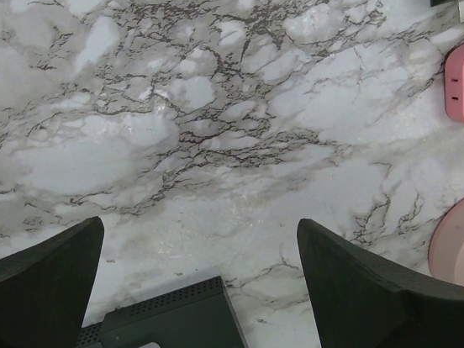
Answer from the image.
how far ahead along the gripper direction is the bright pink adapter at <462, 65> 12 cm
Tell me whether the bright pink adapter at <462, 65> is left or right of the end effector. right
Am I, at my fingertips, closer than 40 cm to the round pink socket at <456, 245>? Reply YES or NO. YES
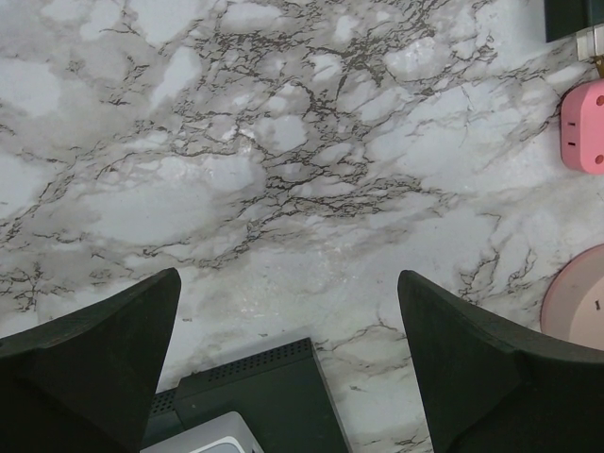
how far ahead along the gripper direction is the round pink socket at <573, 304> 4 cm
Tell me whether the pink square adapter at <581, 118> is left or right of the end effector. right
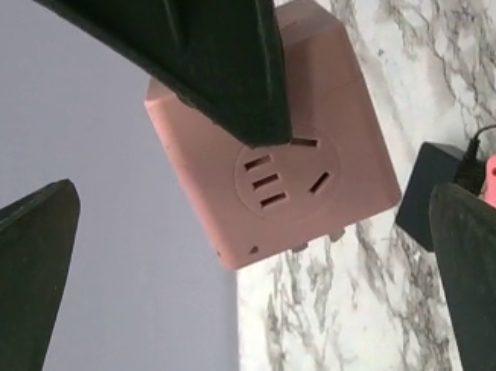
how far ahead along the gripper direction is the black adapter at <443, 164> 17 cm
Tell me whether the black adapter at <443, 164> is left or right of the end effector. right
